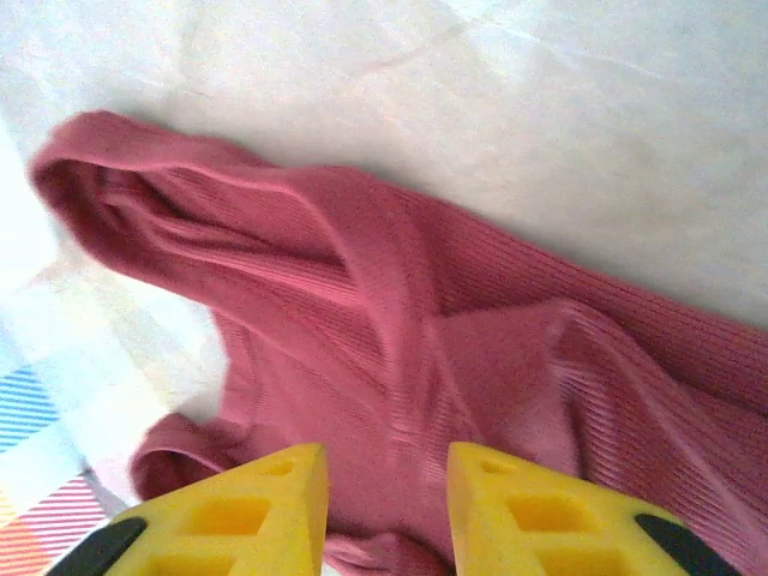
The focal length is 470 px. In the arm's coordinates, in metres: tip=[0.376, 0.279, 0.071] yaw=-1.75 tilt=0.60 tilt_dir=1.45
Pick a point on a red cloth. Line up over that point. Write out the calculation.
Red cloth: at (396, 329)
Where the gripper would land: (461, 376)
Gap right in the picture ≈ -0.021 m
Gap up in the picture ≈ 0.004 m
Picture right, in the arm's axes = (cos(yaw), sin(yaw)) = (cos(-1.75), sin(-1.75)) = (-0.178, -0.984)
Picture up, in the arm's axes = (-sin(yaw), cos(yaw)) = (0.984, -0.178)
Move = gap right × picture right + gap up × picture up = -0.021 × (-0.178, -0.984) + 0.004 × (0.984, -0.178) = (0.008, 0.020) m
Target = tip + move = (0.376, 0.279) + (0.008, 0.020) = (0.384, 0.299) m
Distance to move = √(0.008² + 0.020²) = 0.022 m
Lined up before moving (within 0.02 m)? 0.022 ≥ 0.02, so no
